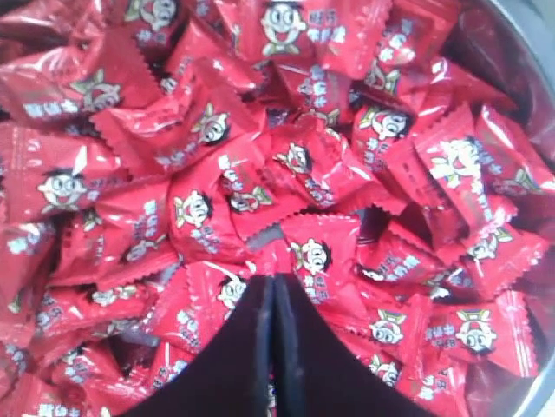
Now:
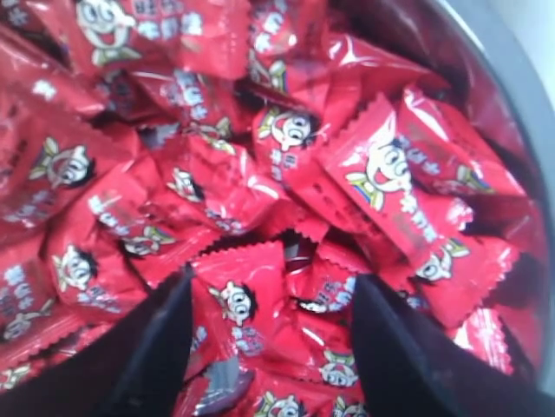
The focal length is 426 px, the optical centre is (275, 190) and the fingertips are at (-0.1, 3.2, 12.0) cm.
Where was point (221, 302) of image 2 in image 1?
[299, 255]
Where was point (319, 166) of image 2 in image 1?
[413, 148]
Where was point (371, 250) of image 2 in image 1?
[437, 226]
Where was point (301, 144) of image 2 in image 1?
[395, 136]
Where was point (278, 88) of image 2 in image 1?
[389, 90]
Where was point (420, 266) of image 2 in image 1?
[472, 245]
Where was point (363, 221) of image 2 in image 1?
[438, 198]
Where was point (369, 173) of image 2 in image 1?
[450, 159]
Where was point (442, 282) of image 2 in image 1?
[487, 261]
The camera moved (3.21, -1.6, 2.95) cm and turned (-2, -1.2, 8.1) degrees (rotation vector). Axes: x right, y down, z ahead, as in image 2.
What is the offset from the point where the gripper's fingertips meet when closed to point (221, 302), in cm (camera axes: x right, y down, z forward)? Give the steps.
Same point in image 1: (299, 255)
Lens distortion: small
Corrected for the turn = (299, 255) rotated by (2, 1.2, -8.1) degrees = (316, 235)
Parallax in x = 316 - 221 = 95 px
Pixels from centre = 316 - 275 = 41 px
Depth = (focal length * move right - pixels from centre * move ahead) / parallax = (426 * 3.21 - 41 * 2.95) / 95 = (1367.46 - 120.95) / 95 = 1246.51 / 95 = 13.1 cm
Right of the camera = (x - centre x) * depth / focal length = (221 - 275) * 13.1 / 426 = -1.7 cm
Down from the camera = (y - centre y) * depth / focal length = (302 - 190) * 13.1 / 426 = 3.4 cm
Offset = (right, down, depth) - fingertips = (-1.7, 3.4, 13.1) - (-0.1, 3.2, 12.0) = (-1.6, 0.2, 1.1) cm
Would the fingertips close on that exact spot? maybe
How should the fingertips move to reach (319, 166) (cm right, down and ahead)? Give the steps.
Same point in image 1: (413, 148)
Lens distortion: small
Corrected for the turn = (413, 148) rotated by (2, 1.2, -8.1) degrees = (415, 113)
Parallax in x = 415 - 319 = 96 px
Pixels from centre = 415 - 275 = 140 px
Depth = (focal length * move right - pixels from centre * move ahead) / parallax = (426 * 3.21 - 140 * 2.95) / 96 = (1367.46 - 413) / 96 = 954.46 / 96 = 9.9 cm
Right of the camera = (x - centre x) * depth / focal length = (319 - 275) * 9.9 / 426 = 1.0 cm
Down from the camera = (y - centre y) * depth / focal length = (166 - 190) * 9.9 / 426 = -0.6 cm
Offset = (right, down, depth) - fingertips = (1.0, -0.6, 9.9) - (-0.1, 3.2, 12.0) = (1.1, -3.8, -2.1) cm
Would the fingertips close on that exact spot? no
